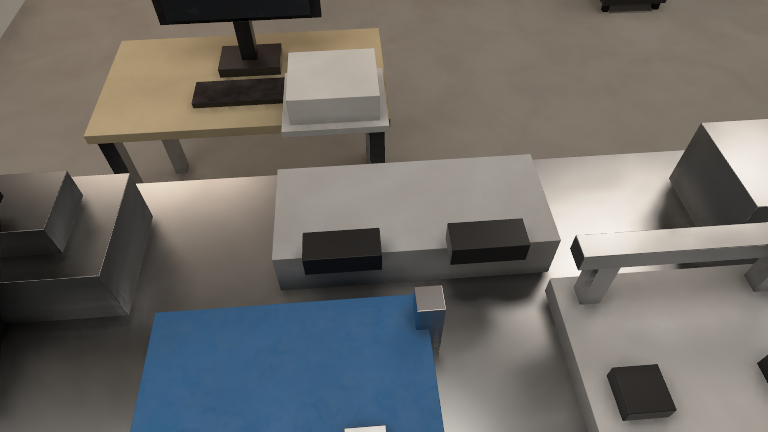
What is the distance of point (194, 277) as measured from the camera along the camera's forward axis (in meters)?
1.42

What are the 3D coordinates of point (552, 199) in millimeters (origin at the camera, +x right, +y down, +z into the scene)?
(492, -48, 1582)

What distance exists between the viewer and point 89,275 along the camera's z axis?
3.980 feet

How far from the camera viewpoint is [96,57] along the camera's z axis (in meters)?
3.49

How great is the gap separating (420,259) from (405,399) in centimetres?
36.8

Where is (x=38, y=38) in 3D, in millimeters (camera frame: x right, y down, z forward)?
(-2321, -1192, 3636)

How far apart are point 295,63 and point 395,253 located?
984 mm

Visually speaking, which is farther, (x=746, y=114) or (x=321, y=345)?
(x=746, y=114)

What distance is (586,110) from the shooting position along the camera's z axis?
3.13 metres

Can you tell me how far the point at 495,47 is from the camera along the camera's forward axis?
3532 millimetres

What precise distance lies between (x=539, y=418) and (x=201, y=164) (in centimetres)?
225.6

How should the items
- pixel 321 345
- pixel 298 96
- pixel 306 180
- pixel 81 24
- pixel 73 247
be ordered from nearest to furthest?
pixel 321 345, pixel 73 247, pixel 306 180, pixel 298 96, pixel 81 24

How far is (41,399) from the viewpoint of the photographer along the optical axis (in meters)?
1.22

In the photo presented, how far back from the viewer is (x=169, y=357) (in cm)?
113.1

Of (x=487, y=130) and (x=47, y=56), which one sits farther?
(x=47, y=56)

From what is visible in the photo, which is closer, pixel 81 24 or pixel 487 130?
pixel 487 130

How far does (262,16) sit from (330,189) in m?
0.92

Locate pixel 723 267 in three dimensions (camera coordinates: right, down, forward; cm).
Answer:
(85.1, 12.9, 135.7)

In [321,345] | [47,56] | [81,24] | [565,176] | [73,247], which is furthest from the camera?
[81,24]

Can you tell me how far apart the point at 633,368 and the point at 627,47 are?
2.96 meters

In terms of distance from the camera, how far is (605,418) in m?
1.12

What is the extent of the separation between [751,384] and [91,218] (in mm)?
1553

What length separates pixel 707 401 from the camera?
1145 mm
